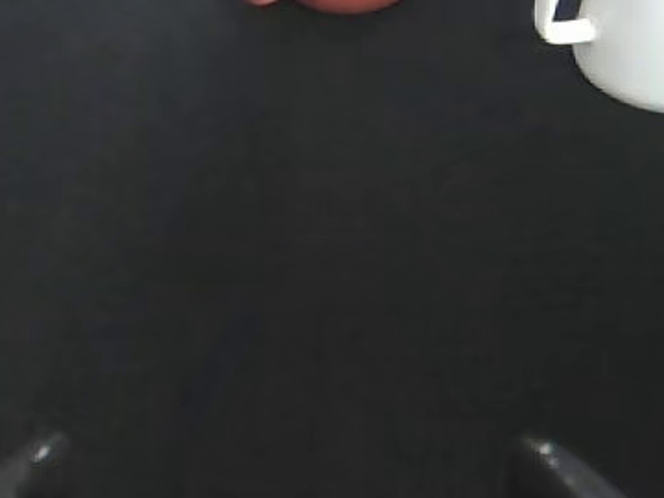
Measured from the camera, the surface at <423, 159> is 40cm away.
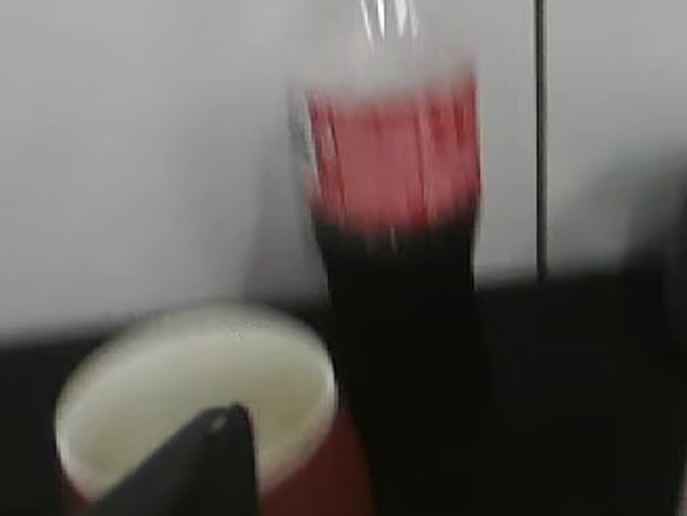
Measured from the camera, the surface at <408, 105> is 30cm away.
